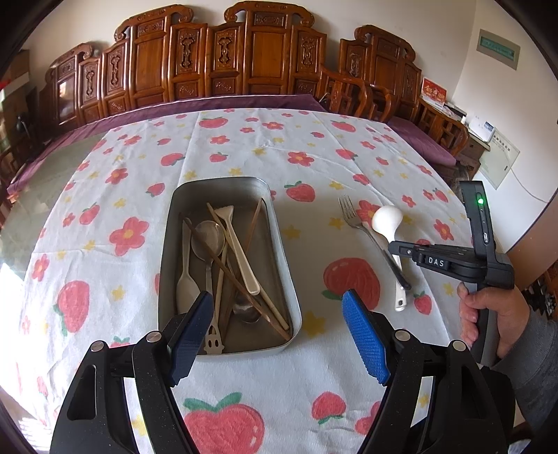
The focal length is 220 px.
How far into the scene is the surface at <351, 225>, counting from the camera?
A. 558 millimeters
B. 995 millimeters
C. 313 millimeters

C

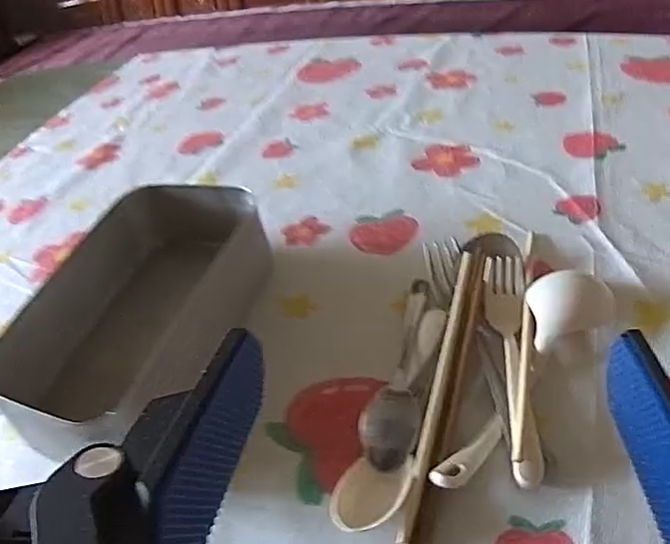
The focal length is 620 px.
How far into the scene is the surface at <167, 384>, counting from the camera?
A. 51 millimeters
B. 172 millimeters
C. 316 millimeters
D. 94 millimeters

C

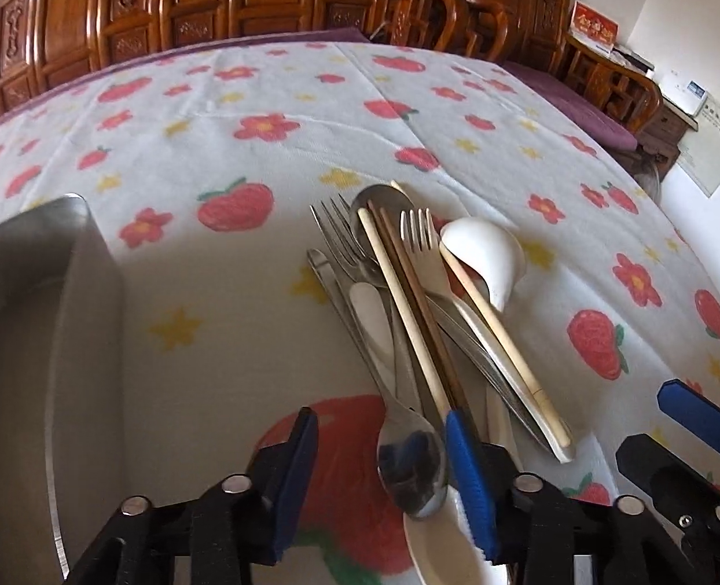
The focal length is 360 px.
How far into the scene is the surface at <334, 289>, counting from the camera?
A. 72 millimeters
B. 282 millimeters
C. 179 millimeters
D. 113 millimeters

C

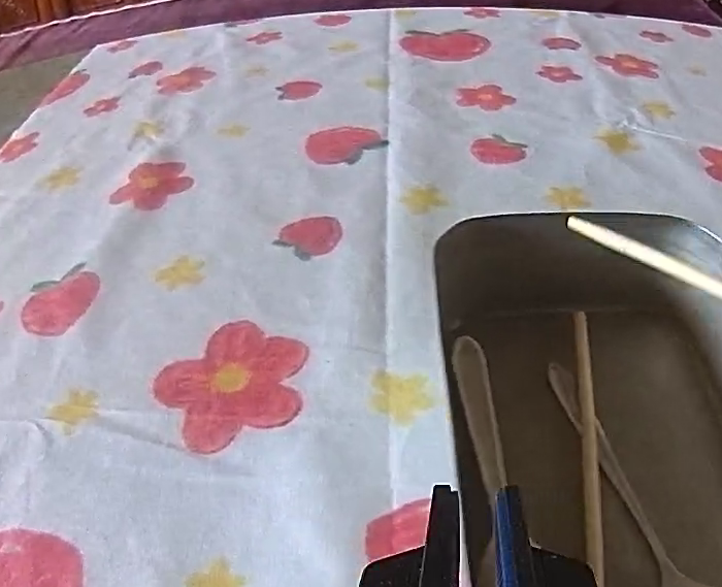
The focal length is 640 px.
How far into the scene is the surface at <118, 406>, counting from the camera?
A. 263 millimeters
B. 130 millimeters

A

